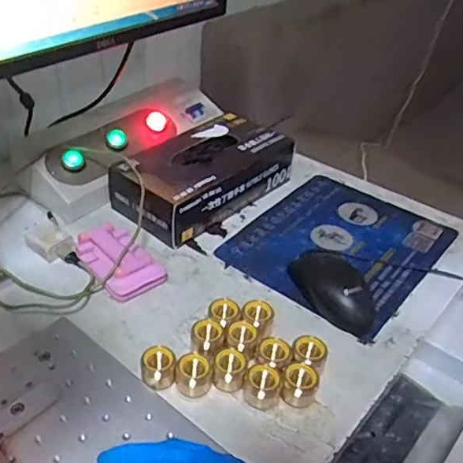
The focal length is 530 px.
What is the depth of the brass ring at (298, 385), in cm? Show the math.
Edges: (300, 363), (300, 408)
True span: about 3.9 cm
Span in the image = 408 - 363 = 45 px
Depth = focal length * true span / span in the image = 530 * 3.9 / 45 = 45.9 cm
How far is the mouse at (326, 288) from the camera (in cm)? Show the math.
Edges: (298, 256), (371, 329)
True span: about 10.9 cm
Span in the image = sqrt((371 - 298)^2 + (329 - 256)^2) = 103 px
Depth = focal length * true span / span in the image = 530 * 10.9 / 103 = 56.1 cm
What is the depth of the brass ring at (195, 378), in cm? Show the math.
Edges: (193, 352), (193, 398)
True span: about 4.1 cm
Span in the image = 398 - 352 = 46 px
Depth = focal length * true span / span in the image = 530 * 4.1 / 46 = 47.2 cm
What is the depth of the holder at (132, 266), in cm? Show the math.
Edges: (92, 229), (145, 292)
True span: about 9.2 cm
Span in the image = sqrt((145 - 92)^2 + (292 - 229)^2) = 82 px
Depth = focal length * true span / span in the image = 530 * 9.2 / 82 = 59.5 cm
